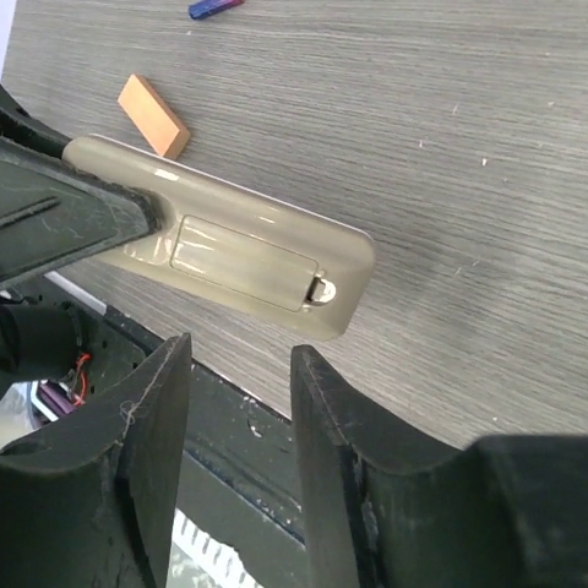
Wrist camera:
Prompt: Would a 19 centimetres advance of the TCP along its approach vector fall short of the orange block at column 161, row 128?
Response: Yep.

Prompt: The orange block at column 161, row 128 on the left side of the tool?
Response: Yep.

